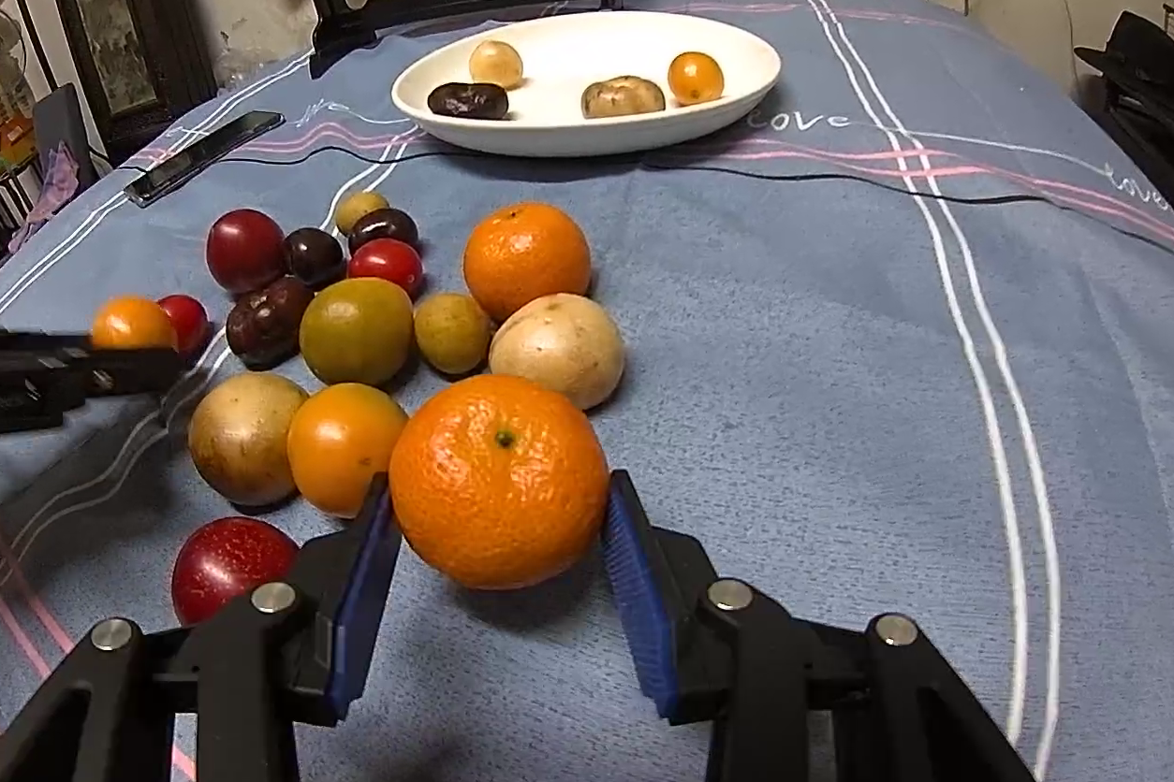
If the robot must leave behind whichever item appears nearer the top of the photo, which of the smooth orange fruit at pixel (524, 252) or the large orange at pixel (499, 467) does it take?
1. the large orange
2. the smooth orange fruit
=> 1
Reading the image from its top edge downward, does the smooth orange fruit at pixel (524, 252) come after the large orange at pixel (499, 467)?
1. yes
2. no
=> 2
